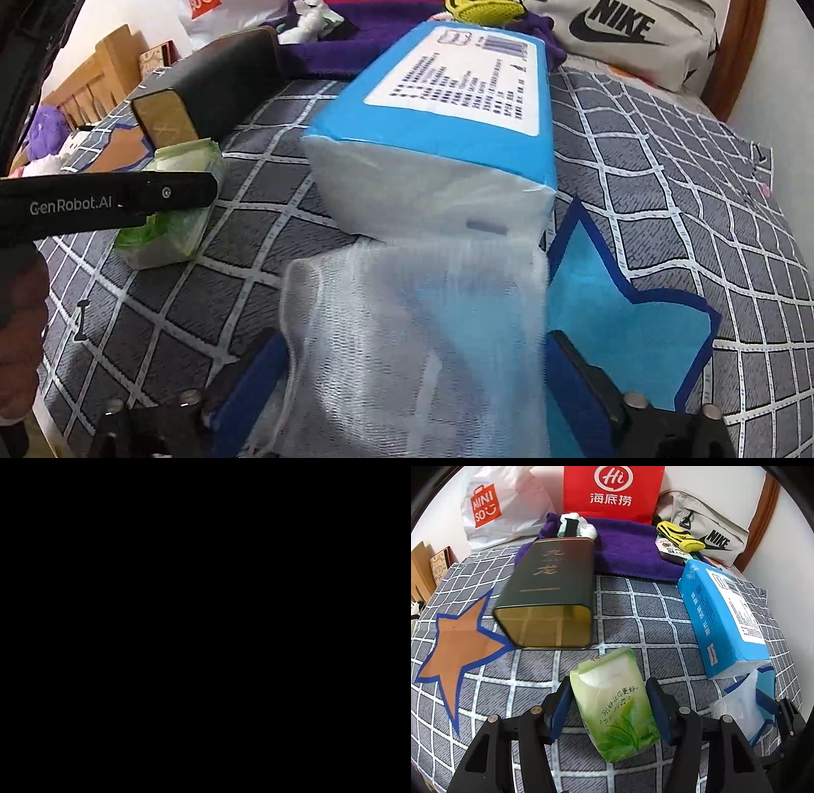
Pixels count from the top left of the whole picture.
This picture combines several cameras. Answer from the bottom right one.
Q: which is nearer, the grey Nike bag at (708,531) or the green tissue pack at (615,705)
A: the green tissue pack
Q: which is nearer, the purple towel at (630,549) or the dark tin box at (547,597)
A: the dark tin box
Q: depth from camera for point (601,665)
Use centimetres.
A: approximately 10.9 cm
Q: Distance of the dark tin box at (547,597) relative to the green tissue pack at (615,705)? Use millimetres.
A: approximately 85 mm
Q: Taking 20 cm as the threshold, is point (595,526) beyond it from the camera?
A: yes
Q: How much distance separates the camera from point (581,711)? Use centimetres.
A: approximately 9.4 cm
